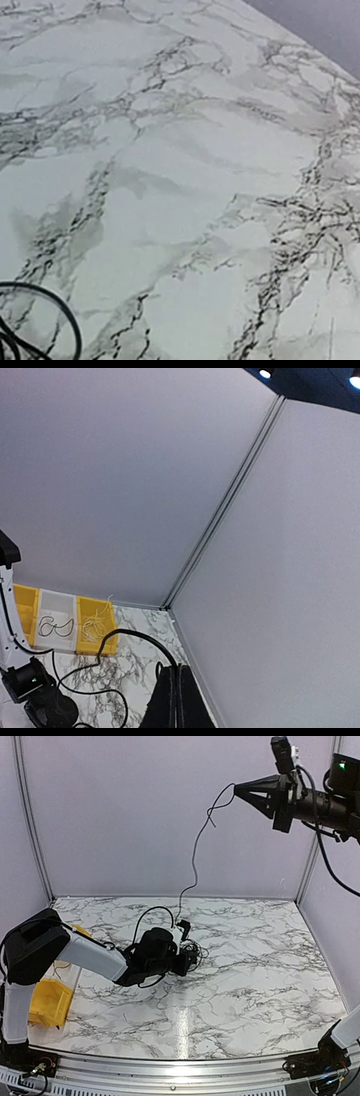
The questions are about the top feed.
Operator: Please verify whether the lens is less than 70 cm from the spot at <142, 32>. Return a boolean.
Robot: True
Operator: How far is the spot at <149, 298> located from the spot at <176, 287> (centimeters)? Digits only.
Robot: 1.5
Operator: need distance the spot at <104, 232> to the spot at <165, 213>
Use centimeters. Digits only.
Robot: 3.7
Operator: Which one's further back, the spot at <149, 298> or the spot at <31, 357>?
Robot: spot at <149, 298>
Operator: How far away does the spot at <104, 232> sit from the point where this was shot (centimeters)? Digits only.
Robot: 22.1
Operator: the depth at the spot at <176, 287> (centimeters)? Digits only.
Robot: 21.3
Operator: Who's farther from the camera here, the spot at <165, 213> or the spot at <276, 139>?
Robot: spot at <276, 139>
